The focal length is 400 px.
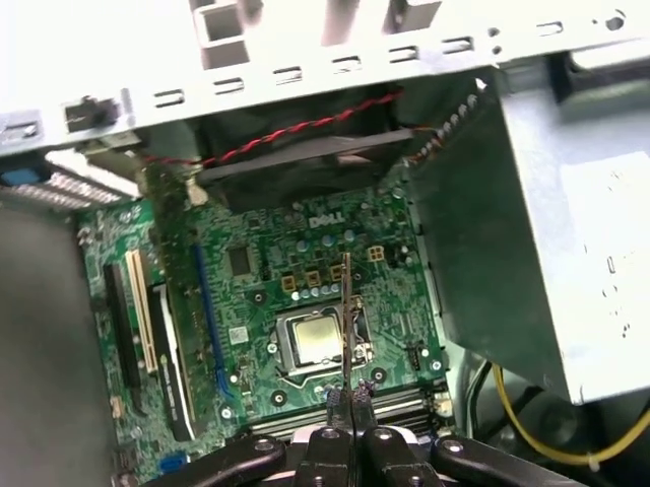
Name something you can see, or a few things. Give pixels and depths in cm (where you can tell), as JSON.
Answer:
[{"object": "ram", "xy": [347, 305]}, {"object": "socket", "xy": [316, 340], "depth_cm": 29.3}]

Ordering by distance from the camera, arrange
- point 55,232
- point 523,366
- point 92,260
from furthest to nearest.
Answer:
1. point 92,260
2. point 55,232
3. point 523,366

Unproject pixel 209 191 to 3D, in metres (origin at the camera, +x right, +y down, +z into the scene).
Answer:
(-0.051, -0.026, 0.182)

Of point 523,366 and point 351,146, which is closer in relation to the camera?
point 351,146

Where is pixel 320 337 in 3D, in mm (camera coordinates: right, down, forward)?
(-2, 64, 293)

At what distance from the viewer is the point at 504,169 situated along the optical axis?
6.92 inches

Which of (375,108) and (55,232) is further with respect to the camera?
(55,232)

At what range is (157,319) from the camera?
0.227m

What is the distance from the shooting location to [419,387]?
0.298m

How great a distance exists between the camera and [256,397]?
0.294 meters

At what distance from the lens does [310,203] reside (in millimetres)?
305

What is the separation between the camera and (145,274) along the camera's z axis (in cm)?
28.7

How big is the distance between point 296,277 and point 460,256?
118 millimetres

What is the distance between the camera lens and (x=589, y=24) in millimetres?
155

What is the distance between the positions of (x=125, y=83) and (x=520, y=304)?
18.9cm

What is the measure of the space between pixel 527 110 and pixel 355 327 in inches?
7.24

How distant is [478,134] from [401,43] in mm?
65

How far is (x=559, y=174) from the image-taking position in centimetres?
16.5
